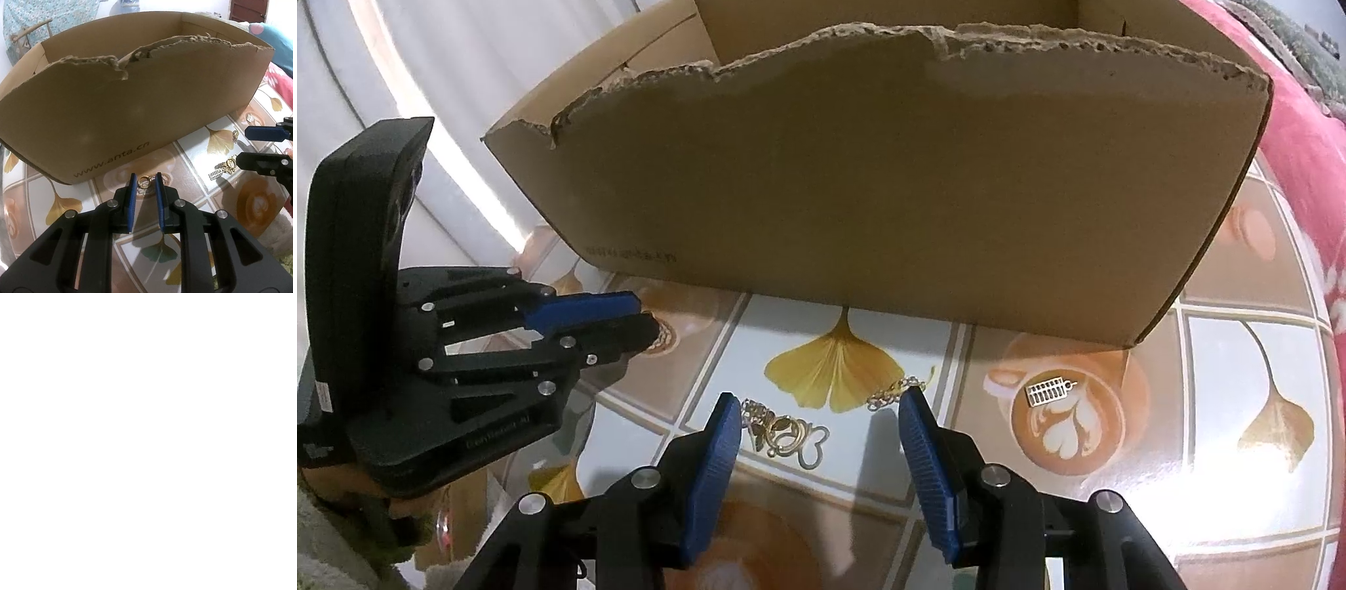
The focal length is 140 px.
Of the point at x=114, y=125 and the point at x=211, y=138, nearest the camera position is the point at x=114, y=125.
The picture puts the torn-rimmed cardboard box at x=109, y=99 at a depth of 0.066 m.
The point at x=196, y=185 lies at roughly 0.126 m from the camera.
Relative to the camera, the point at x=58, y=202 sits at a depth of 0.118 m.
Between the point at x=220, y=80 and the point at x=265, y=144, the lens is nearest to the point at x=220, y=80.
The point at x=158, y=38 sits 0.231 m from the camera.
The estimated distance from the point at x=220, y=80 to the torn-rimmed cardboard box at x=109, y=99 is 0.093 m.
